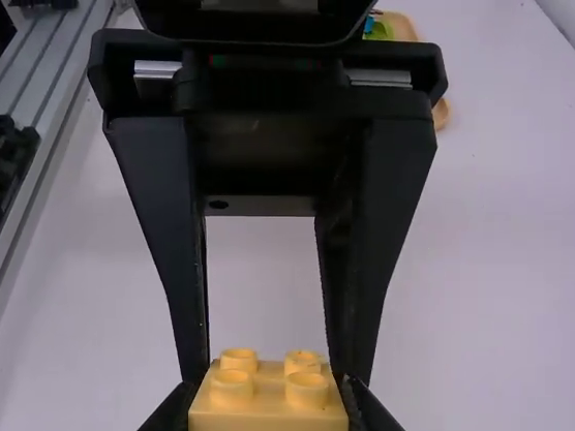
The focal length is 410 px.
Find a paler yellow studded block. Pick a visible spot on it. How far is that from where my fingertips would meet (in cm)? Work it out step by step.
Where the fingertips would meet: at (266, 401), depth ≈ 9.5 cm
Paler yellow studded block: at (268, 421), depth ≈ 7.6 cm
Ahead = object depth - fingertip depth = 7.6 - 9.5 = -1.9 cm
Right of the fingertips ≈ 0.0 cm
Down from the fingertips ≈ -0.3 cm
Distance = √(ahead² + right² + down²) = √((-1.9)² + 0.0² + (-0.3)²) = 1.9 cm
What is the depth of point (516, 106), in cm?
47.8
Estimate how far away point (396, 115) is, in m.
0.104
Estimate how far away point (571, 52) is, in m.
0.532
